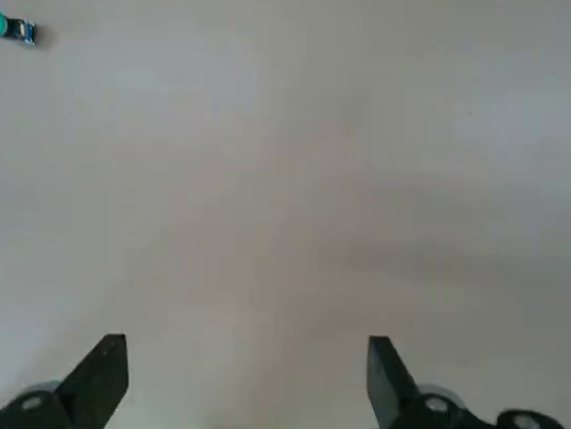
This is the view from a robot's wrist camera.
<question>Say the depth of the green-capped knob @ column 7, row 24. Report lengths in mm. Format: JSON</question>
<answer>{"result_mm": 548}</answer>
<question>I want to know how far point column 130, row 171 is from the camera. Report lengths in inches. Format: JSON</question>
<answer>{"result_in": 25.1}</answer>
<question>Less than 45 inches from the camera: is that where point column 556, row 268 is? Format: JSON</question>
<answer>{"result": true}</answer>
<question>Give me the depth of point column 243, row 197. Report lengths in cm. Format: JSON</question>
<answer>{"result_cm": 63.8}</answer>
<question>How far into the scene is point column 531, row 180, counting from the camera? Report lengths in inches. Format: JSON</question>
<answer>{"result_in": 24.3}</answer>
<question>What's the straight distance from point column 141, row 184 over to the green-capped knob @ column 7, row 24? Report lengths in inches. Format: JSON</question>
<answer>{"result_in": 11.2}</answer>
